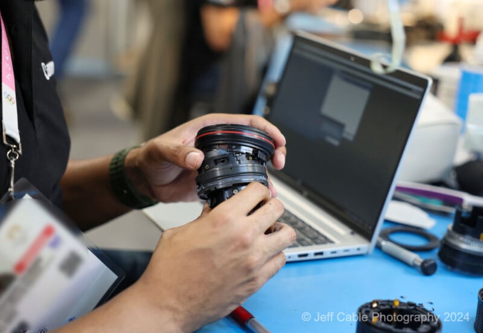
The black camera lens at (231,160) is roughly 0.098 metres across.
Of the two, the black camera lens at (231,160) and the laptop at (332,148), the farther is the laptop.
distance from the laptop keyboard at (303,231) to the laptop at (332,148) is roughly 0.137 metres
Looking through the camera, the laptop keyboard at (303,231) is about 1.117 metres away.
